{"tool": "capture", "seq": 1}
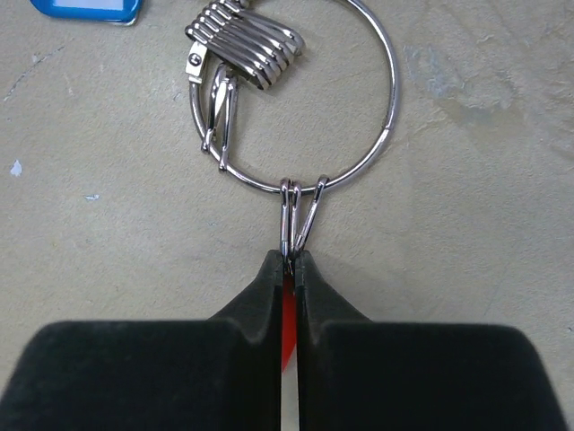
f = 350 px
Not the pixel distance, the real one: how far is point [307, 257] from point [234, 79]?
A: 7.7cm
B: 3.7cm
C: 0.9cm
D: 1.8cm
A
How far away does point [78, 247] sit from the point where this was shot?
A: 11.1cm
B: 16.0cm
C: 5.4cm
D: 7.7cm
B
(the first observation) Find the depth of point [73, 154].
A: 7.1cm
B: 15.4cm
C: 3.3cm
B
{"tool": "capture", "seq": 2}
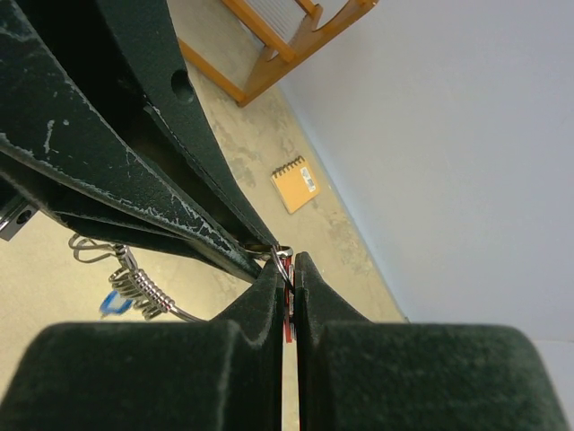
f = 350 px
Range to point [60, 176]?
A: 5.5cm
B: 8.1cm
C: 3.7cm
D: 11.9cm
B
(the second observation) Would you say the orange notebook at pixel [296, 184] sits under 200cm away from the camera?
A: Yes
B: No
A
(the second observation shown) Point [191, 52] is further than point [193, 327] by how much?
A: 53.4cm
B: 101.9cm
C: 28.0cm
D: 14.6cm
A
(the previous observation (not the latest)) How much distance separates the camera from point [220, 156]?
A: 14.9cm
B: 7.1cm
A
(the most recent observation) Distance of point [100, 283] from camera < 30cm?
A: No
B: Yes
A
